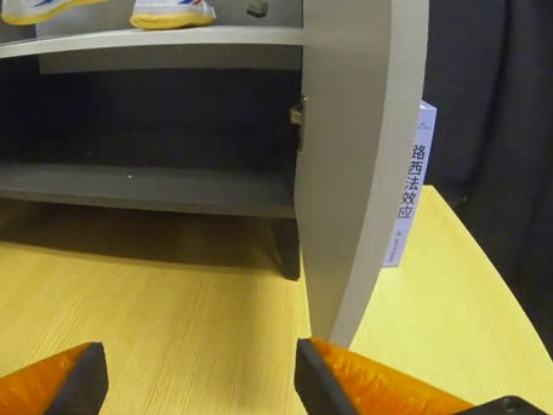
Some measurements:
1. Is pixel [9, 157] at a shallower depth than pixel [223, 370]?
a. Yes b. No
b. No
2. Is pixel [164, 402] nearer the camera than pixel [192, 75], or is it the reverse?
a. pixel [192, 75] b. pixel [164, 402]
b. pixel [164, 402]
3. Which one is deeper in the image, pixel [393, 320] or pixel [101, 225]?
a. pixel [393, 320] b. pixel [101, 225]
b. pixel [101, 225]
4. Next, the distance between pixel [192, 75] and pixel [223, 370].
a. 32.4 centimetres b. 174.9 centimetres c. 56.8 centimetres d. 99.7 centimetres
c. 56.8 centimetres
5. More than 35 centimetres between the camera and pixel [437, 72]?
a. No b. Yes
b. Yes
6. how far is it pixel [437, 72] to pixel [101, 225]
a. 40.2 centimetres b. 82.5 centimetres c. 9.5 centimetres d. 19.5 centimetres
b. 82.5 centimetres
